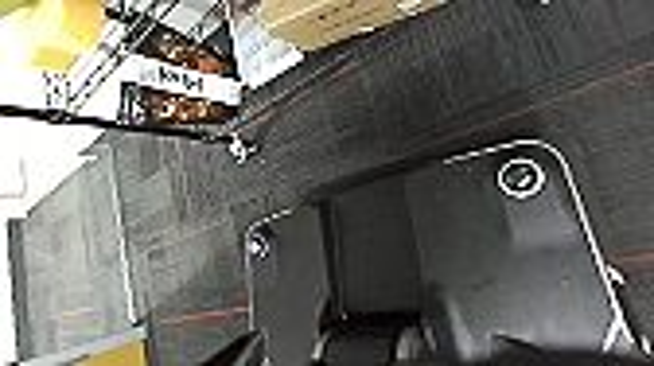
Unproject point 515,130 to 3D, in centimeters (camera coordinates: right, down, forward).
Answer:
(37.1, -10.4, 63.3)

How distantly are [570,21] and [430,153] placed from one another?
1.069 feet

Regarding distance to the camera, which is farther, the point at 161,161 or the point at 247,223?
the point at 161,161

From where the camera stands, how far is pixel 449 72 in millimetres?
700

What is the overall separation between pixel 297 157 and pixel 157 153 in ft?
2.343

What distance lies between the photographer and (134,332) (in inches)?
58.34

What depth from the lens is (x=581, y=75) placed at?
22.56 inches

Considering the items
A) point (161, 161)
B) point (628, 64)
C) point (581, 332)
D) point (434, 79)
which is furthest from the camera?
point (161, 161)

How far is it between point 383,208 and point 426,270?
0.475 feet

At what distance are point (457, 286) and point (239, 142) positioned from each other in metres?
0.735

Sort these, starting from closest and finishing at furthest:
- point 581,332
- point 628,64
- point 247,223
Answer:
point 581,332
point 628,64
point 247,223

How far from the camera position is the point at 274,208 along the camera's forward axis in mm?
994

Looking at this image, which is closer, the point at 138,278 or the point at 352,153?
the point at 352,153

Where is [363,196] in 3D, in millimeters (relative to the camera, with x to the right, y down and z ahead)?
(93, 21, 681)

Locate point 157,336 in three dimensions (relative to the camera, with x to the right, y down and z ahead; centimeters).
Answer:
(-65.2, 61.6, 138.0)

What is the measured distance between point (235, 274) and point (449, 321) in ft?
2.452

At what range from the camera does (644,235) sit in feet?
1.745

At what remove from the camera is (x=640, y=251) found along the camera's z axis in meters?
0.535

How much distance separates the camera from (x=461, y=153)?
0.692 m

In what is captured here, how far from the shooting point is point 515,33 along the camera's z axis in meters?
0.628

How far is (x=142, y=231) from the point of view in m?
1.432

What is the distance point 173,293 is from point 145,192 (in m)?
0.431

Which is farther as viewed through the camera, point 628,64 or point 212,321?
point 212,321
